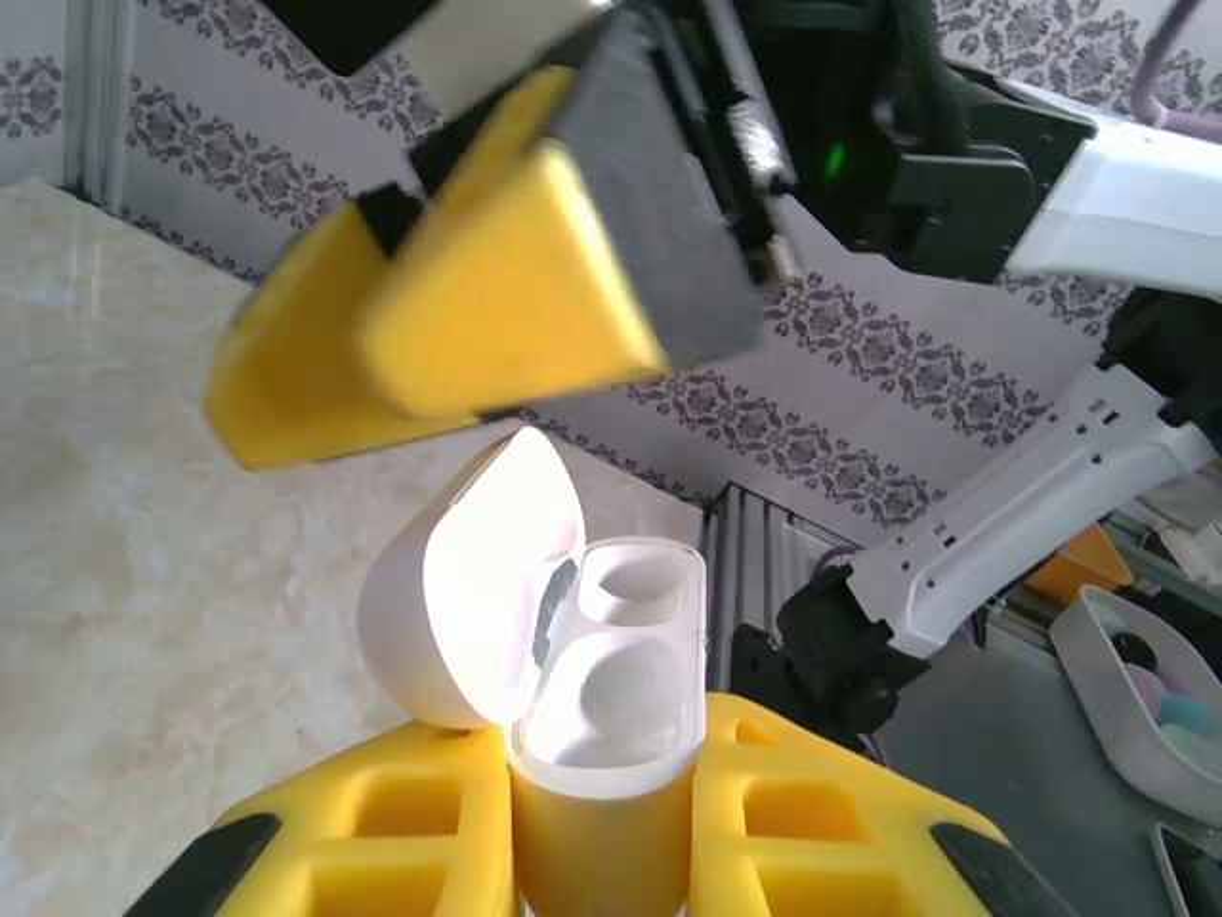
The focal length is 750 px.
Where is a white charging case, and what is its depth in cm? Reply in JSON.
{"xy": [524, 629], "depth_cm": 8.8}
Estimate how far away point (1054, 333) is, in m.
0.68
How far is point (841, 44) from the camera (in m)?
0.22
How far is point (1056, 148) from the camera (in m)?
0.23
